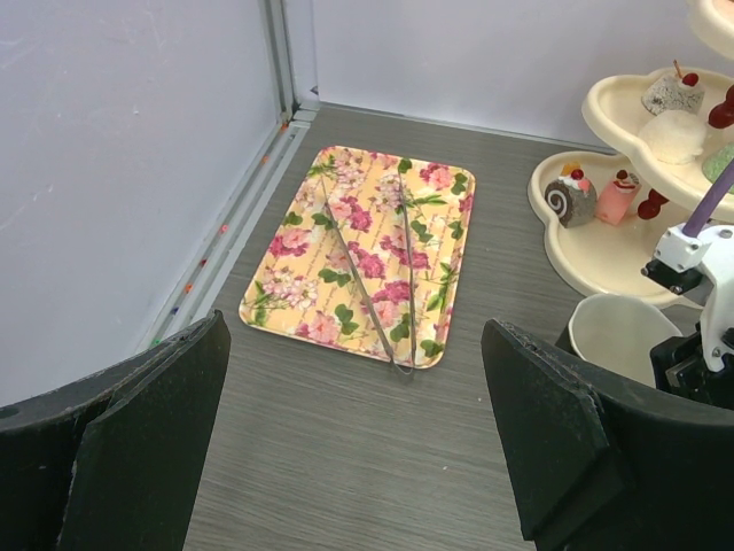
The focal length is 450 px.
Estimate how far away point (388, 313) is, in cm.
47.2
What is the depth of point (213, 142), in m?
0.564
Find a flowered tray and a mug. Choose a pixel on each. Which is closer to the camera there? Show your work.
Flowered tray: at (302, 295), depth ≈ 48.4 cm
Mug: at (613, 332), depth ≈ 36.1 cm
Comparison: 36.1 < 48.4
Answer: mug
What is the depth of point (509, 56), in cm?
60.5
